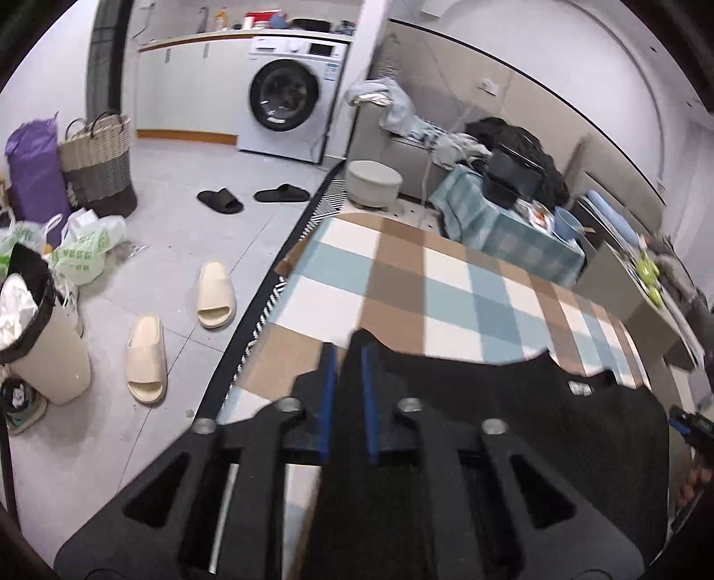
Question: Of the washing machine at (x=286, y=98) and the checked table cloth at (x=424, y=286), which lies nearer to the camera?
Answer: checked table cloth

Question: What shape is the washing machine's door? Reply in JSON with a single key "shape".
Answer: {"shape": "round"}

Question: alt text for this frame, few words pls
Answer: Gripper over a black garment on a table

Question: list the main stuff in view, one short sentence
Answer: There's a black garment on a checked cloth, a washing machine, two pairs of slippers, a bin, a woven basket, plastic bags and a bed.

